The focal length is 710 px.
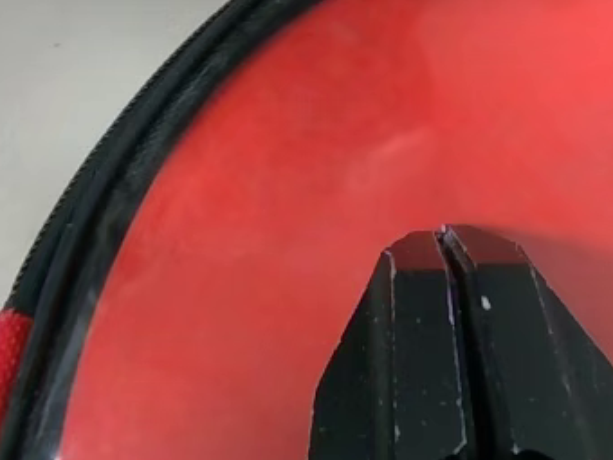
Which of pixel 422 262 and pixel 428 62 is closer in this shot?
pixel 422 262

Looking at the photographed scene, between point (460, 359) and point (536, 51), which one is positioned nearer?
point (460, 359)

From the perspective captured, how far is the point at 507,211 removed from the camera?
10.5cm

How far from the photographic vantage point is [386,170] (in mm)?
111

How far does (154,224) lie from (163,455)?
3.4 cm

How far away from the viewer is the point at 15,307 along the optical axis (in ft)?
0.343

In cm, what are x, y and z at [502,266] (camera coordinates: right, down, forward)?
(2.2, 0.4, 7.8)

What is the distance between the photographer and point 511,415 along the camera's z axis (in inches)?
2.44

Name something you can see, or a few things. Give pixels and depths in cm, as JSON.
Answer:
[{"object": "table tennis paddle", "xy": [511, 109], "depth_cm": 11.1}]

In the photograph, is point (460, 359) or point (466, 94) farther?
point (466, 94)

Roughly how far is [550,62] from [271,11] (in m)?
0.048

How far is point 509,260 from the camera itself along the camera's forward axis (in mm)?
78

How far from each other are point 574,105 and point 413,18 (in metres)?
0.030

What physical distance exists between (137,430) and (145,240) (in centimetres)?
2.8

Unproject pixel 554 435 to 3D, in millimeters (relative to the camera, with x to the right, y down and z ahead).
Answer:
(21, 18, 61)

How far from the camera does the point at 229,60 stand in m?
0.118

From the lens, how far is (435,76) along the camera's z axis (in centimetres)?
11.4

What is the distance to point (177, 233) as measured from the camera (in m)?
0.111
